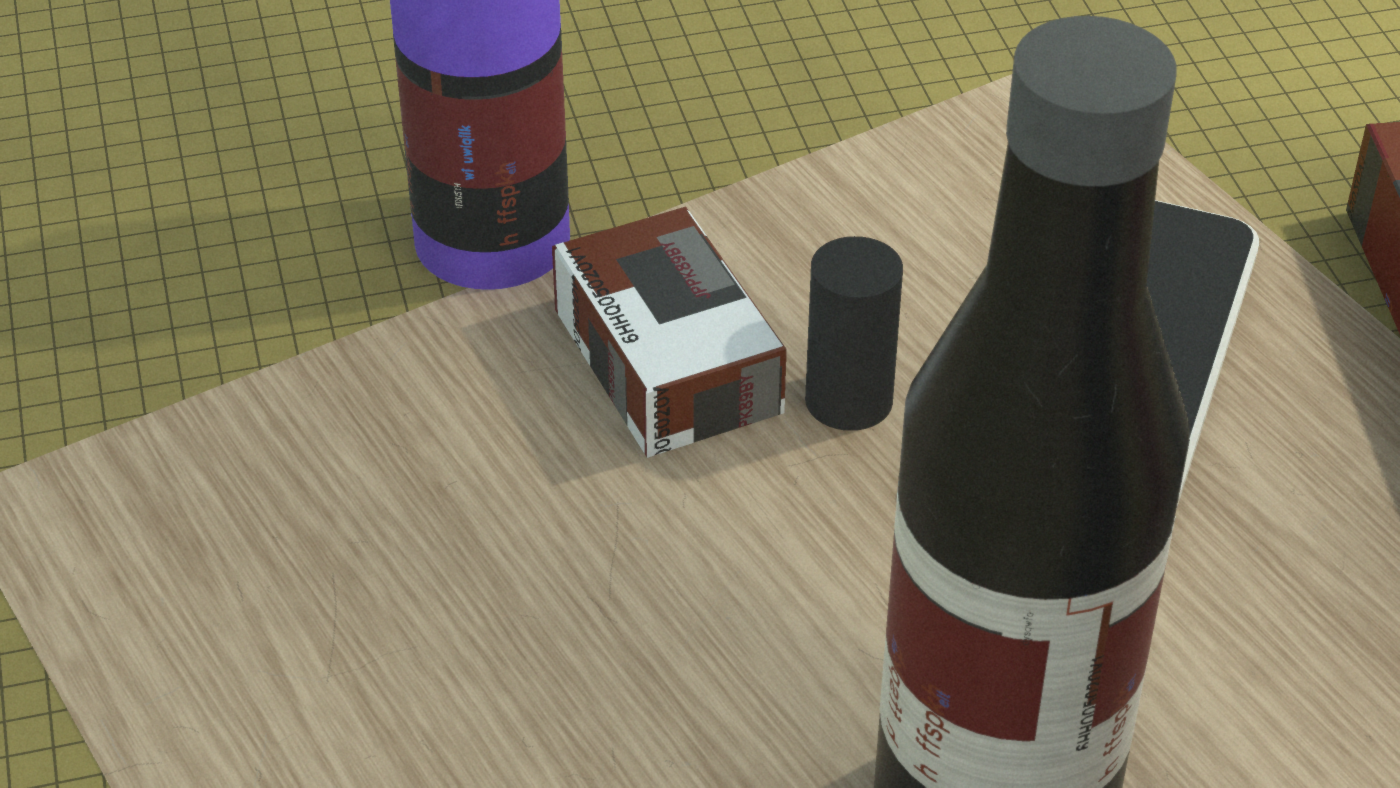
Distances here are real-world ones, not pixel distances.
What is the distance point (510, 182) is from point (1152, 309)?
0.279 metres

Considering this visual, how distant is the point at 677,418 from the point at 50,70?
277mm

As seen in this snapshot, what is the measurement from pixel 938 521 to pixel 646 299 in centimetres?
21.5

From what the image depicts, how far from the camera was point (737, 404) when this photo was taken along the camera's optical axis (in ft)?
2.359

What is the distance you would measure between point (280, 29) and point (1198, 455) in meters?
0.350

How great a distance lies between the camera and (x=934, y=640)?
55.2cm

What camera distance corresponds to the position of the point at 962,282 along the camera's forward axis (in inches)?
30.41

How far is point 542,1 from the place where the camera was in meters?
0.712

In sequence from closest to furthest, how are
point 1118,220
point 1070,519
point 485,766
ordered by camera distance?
point 1118,220 < point 1070,519 < point 485,766

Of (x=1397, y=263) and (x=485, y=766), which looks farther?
(x=1397, y=263)

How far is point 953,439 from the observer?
516 mm

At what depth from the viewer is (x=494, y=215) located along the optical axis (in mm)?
749

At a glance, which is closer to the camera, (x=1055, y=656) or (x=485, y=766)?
(x=1055, y=656)

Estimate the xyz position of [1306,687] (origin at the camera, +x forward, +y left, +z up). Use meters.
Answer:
(0.659, -0.158, -0.076)

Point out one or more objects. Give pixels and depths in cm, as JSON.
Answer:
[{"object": "box", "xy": [669, 331], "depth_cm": 71.7}]

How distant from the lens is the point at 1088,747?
1.867ft

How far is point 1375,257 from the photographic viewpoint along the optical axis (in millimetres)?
772

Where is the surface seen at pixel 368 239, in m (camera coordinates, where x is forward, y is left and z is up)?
(0.787, 0.103, 0.048)
